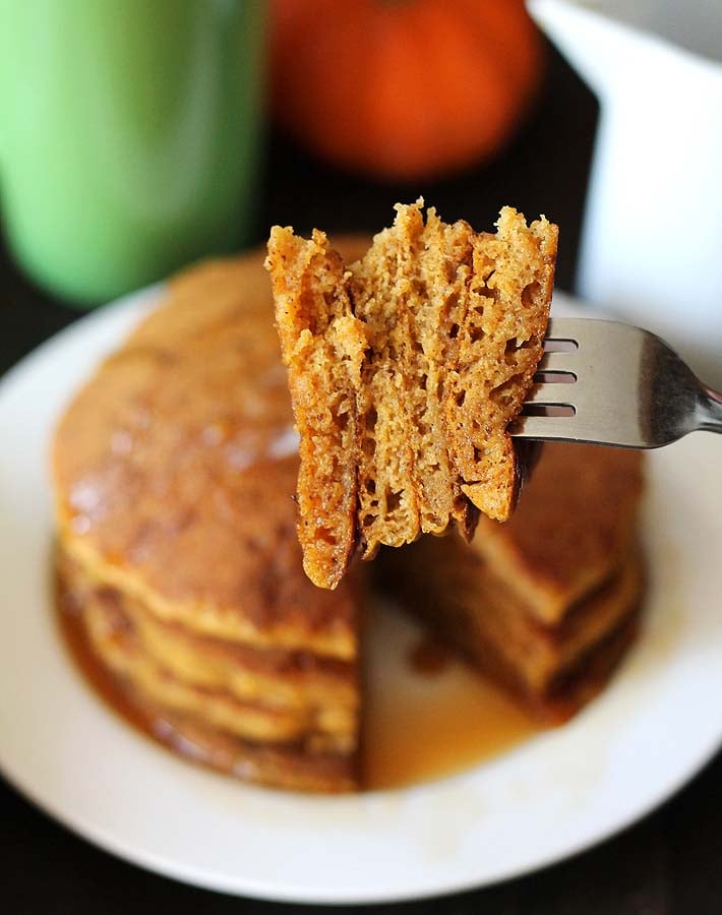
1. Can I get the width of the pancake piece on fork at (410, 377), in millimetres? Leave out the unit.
36
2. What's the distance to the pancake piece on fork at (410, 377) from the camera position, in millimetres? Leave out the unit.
260
